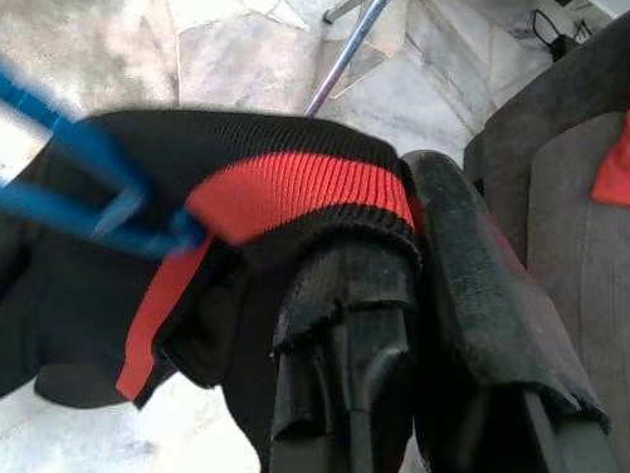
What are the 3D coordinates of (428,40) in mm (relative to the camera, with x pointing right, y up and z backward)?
(281, 485, -1235)

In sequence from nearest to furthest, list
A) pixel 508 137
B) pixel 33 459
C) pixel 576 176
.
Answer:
pixel 33 459 < pixel 576 176 < pixel 508 137

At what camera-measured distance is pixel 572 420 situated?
70mm

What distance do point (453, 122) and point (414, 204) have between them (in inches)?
46.64

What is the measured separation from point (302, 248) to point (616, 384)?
0.736m

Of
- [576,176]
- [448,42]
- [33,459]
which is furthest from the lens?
[448,42]

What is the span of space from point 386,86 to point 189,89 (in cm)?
45.2

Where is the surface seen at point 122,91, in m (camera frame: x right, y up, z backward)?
(-0.315, 0.238, -0.820)

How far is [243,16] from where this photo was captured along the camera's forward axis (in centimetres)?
98.5

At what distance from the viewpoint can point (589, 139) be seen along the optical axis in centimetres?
80.2

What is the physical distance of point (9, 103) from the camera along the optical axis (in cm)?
10.9

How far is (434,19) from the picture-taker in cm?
127.7

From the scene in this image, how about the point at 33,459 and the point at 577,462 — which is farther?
the point at 33,459

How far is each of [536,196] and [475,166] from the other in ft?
0.762

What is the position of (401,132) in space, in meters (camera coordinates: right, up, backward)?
(0.188, 0.225, -1.090)

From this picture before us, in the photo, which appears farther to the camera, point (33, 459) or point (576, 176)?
point (576, 176)

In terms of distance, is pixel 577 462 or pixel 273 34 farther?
pixel 273 34

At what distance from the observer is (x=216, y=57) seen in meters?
0.925

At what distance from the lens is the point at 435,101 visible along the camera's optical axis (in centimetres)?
117.6

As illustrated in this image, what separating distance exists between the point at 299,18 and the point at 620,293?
790 millimetres

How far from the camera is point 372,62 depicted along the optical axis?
43.92 inches

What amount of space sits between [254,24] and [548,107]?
1.923 ft

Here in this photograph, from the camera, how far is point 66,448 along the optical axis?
2.178ft
